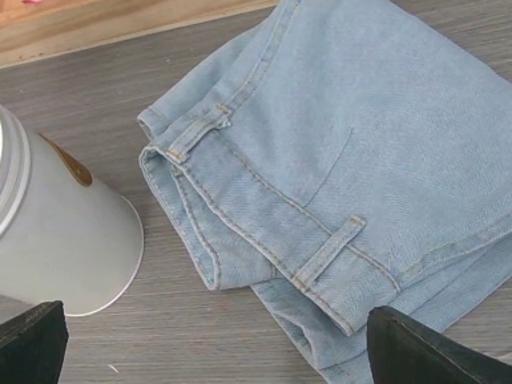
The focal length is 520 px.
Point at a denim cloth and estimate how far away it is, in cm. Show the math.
Location: (339, 166)
Edges: (220, 289), (478, 61)
Size in the image = √((478 - 220)² + (289 - 61)²) = 344 px
True size ≈ 21.8 cm
Distance = focal length · true size / size in the image = 520 · 21.8 / 344 = 33.0 cm
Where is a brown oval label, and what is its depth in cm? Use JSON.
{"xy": [83, 174], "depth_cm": 34.2}
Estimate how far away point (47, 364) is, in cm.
13.5
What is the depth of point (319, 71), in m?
0.364
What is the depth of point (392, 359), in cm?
12.7
